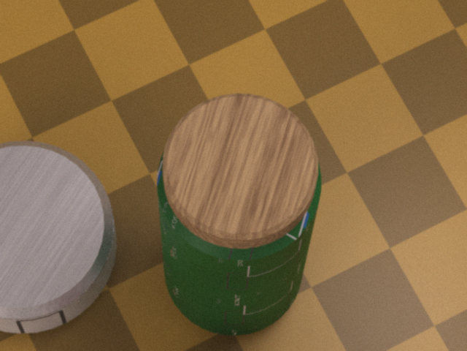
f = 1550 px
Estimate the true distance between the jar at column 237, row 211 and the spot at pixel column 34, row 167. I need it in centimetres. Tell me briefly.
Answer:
It comes to 15.6 cm.
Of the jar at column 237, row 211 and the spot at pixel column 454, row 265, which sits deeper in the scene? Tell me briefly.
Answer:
The more distant is the spot at pixel column 454, row 265.
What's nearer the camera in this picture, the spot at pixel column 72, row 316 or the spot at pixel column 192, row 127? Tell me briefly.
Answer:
The spot at pixel column 192, row 127, by the look of it.
